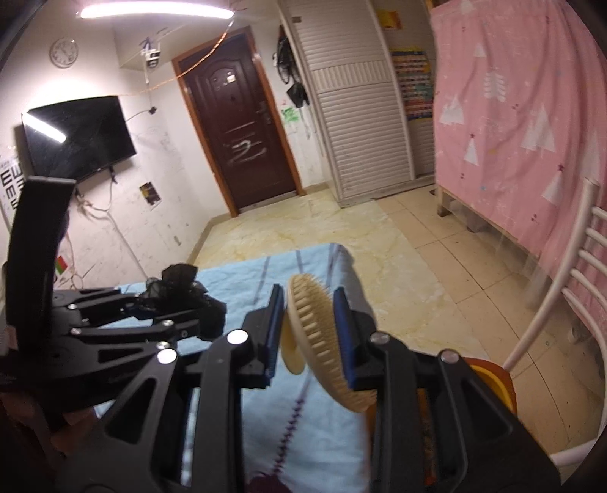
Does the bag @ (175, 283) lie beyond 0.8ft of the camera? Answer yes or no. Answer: No.
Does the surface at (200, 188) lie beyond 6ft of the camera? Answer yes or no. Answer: Yes.
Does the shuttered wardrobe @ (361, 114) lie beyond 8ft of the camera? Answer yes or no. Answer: No.
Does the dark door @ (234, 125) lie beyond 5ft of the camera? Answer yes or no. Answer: Yes.
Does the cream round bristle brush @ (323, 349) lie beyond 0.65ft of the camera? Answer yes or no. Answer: No.
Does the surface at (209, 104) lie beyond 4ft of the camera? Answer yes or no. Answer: Yes.
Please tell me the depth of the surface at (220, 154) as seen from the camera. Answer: 7.7ft.
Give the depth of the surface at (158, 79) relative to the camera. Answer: 5.6ft.
